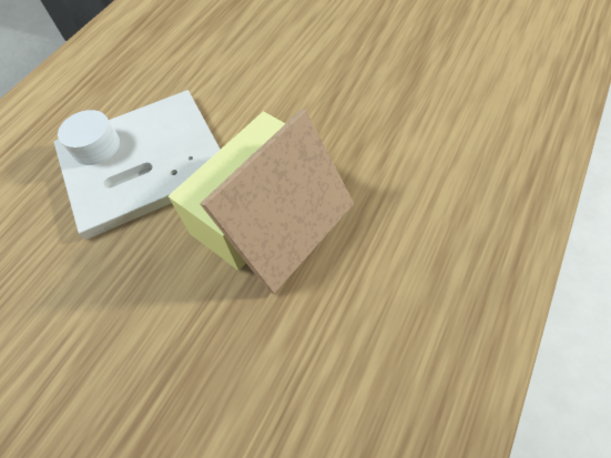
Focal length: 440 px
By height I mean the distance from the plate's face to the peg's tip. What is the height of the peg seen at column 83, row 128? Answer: roughly 2.4 centimetres
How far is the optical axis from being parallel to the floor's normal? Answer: roughly 32 deg
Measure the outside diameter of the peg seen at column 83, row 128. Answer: roughly 4.5 centimetres
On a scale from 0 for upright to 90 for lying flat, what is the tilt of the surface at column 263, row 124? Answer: roughly 90 deg
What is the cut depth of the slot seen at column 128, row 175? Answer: roughly 0.8 centimetres
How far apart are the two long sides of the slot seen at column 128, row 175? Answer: roughly 1.3 centimetres
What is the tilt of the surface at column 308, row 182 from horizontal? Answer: roughly 60 deg
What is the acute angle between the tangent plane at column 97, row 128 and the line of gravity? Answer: roughly 90 deg
